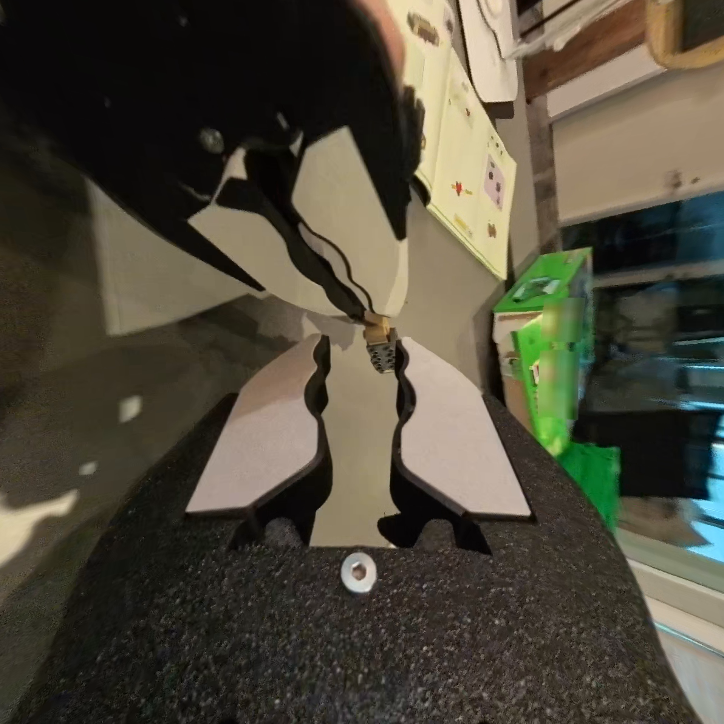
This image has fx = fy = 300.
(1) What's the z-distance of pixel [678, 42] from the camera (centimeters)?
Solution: It's 28.8 cm away.
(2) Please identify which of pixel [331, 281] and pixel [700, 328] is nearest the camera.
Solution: Pixel [331, 281] is nearer the lens.
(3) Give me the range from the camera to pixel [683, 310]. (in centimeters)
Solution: Estimated at 339.5 cm.
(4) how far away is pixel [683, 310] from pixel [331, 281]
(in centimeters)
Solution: About 488.5 cm.
